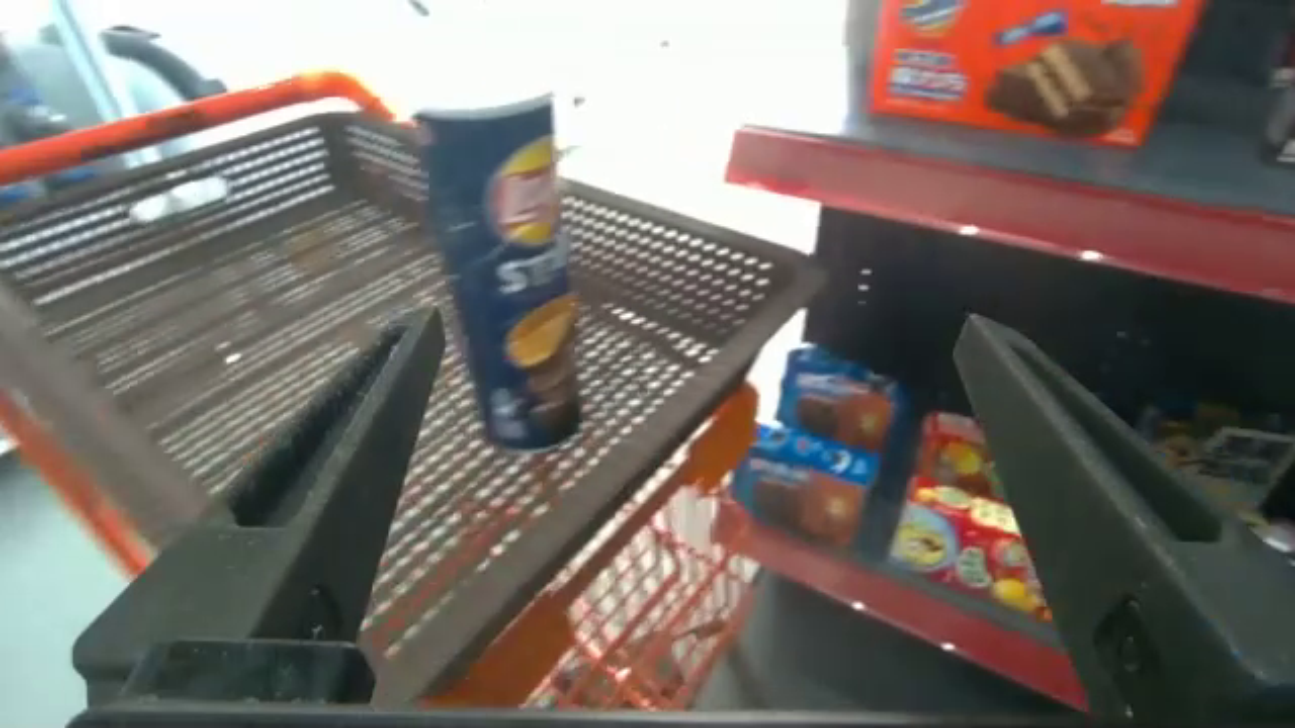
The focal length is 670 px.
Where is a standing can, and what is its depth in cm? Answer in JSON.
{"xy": [506, 263], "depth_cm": 29.5}
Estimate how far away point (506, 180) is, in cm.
27.2
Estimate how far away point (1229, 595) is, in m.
0.07
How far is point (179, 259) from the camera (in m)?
0.54
